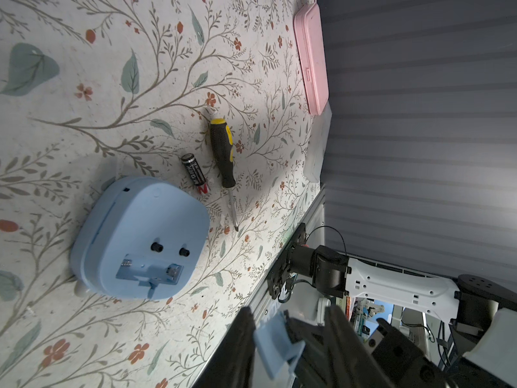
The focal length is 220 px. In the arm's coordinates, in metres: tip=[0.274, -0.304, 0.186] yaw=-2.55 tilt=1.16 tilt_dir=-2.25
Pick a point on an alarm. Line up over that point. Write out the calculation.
Alarm: at (138, 235)
Going straight down, the gripper lands at: (114, 257)
Offset right in the picture ≈ 0.017 m
Offset up in the picture ≈ 0.009 m
Picture right, in the arm's axes = (cos(yaw), sin(yaw)) = (cos(-2.55), sin(-2.55)) = (-0.830, -0.558)
Picture up, in the arm's axes = (-sin(yaw), cos(yaw)) = (0.558, -0.830)
Move = offset right * picture right + offset up * picture up = 0.017 * (-0.830, -0.558) + 0.009 * (0.558, -0.830) = (-0.009, -0.017) m
Target = tip + move = (0.274, -0.304) + (-0.009, -0.017) = (0.265, -0.321) m
Distance to move = sqrt((-0.009)^2 + (-0.017)^2) = 0.019 m
Lined up already (within 0.02 m)? 0.019 < 0.02, so yes
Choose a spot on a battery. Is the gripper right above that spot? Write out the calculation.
Battery: at (195, 173)
Going straight down, the gripper lands at: (114, 257)
Offset right in the picture ≈ 0.097 m
Offset up in the picture ≈ 0.043 m
Picture right, in the arm's axes = (cos(yaw), sin(yaw)) = (cos(-2.55), sin(-2.55)) = (-0.830, -0.558)
Picture up, in the arm's axes = (-sin(yaw), cos(yaw)) = (0.558, -0.830)
Move = offset right * picture right + offset up * picture up = 0.097 * (-0.830, -0.558) + 0.043 * (0.558, -0.830) = (-0.057, -0.090) m
Target = tip + move = (0.274, -0.304) + (-0.057, -0.090) = (0.217, -0.394) m
Distance to move = sqrt((-0.057)^2 + (-0.090)^2) = 0.107 m
Lined up (within 0.02 m)? 0.107 >= 0.02, so no
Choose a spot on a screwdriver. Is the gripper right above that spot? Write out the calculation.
Screwdriver: at (224, 161)
Going straight down, the gripper lands at: (114, 257)
Offset right in the picture ≈ 0.136 m
Offset up in the picture ≈ 0.055 m
Picture right, in the arm's axes = (cos(yaw), sin(yaw)) = (cos(-2.55), sin(-2.55)) = (-0.830, -0.558)
Picture up, in the arm's axes = (-sin(yaw), cos(yaw)) = (0.558, -0.830)
Move = offset right * picture right + offset up * picture up = 0.136 * (-0.830, -0.558) + 0.055 * (0.558, -0.830) = (-0.082, -0.122) m
Target = tip + move = (0.274, -0.304) + (-0.082, -0.122) = (0.192, -0.426) m
Distance to move = sqrt((-0.082)^2 + (-0.122)^2) = 0.147 m
Lined up (within 0.02 m)? 0.147 >= 0.02, so no
